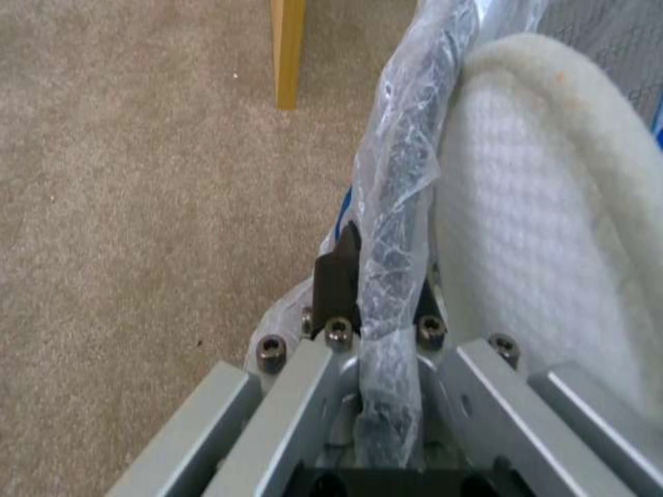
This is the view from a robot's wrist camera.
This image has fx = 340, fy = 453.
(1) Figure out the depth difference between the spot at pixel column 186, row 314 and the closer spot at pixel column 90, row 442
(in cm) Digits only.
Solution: 5.5
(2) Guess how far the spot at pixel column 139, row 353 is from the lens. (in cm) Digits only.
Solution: 31.1
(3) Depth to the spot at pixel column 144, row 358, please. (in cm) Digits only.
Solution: 31.0
